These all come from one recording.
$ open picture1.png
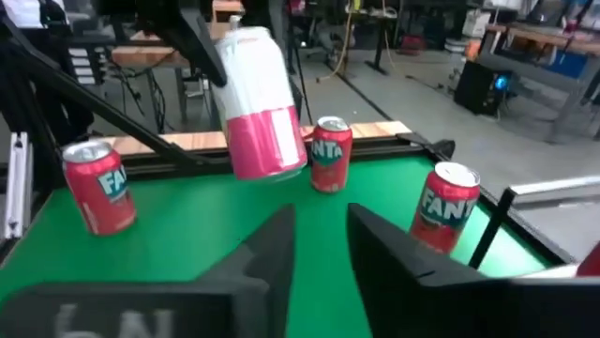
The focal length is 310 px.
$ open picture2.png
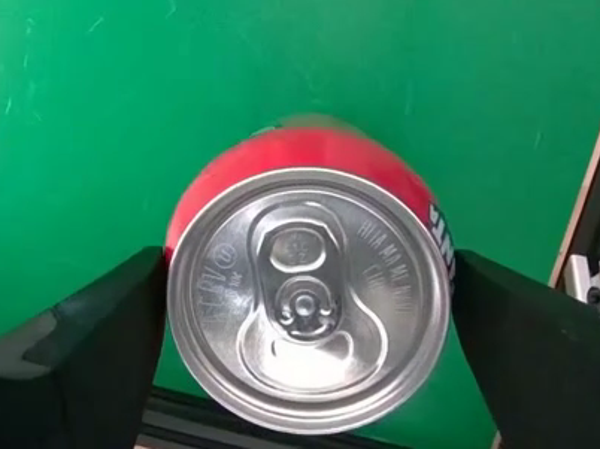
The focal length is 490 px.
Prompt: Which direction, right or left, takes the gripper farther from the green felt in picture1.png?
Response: Right.

